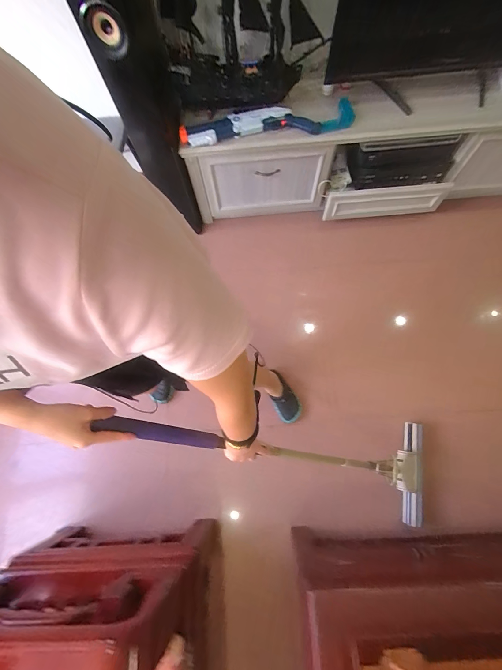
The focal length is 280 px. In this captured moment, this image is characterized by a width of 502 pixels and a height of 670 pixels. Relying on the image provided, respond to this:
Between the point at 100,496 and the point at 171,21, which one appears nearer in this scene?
the point at 171,21

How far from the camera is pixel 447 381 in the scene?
4.472 ft

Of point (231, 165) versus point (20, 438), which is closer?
point (231, 165)

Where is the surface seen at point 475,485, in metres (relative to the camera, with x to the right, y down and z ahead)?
(0.963, 0.644, 1.189)

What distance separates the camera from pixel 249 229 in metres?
1.507

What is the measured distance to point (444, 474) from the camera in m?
1.262

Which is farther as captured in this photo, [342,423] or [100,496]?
[100,496]

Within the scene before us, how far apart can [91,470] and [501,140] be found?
3.192 metres

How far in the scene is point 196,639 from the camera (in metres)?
0.790

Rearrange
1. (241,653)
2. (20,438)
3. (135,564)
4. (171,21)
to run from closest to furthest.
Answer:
(135,564) → (171,21) → (241,653) → (20,438)

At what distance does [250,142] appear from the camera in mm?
1130

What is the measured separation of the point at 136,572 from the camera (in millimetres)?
792

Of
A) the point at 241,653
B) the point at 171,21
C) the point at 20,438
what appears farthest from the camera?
the point at 20,438

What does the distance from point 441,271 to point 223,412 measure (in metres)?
1.399

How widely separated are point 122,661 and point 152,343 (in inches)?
29.92

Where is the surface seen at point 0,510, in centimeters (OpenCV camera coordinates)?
(-168.9, 118.4, 186.9)

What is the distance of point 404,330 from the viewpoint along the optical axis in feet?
4.847

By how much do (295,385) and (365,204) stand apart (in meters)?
0.971

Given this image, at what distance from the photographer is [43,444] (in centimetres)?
212.6

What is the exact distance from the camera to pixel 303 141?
114.8cm

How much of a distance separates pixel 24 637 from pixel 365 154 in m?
1.819

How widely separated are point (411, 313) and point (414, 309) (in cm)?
2.5

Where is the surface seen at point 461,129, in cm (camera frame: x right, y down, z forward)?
(87.7, -85.7, 115.8)
